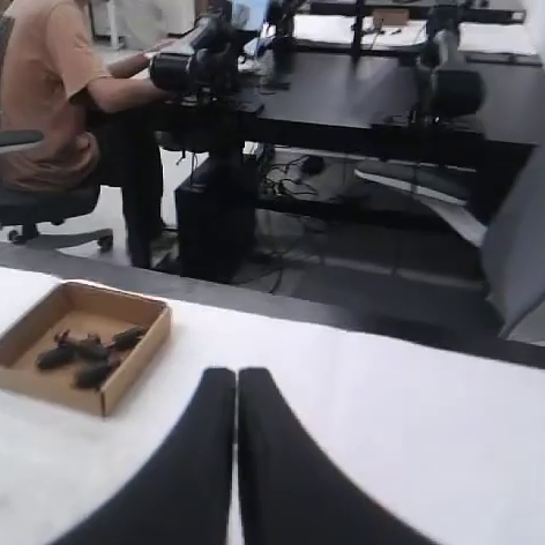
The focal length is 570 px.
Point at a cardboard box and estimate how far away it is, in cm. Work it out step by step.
Location: (82, 308)
Opposite edges: (11, 326), (147, 363)
Size in pixels = √((147 - 11)² + (363 - 326)²) = 141 px
True size ≈ 16.0 cm
Distance = focal length × true size / size in pixels = 570 × 16.0 / 141 = 64.7 cm
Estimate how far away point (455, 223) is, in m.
1.304
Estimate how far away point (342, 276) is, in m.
1.321
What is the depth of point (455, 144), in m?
1.291
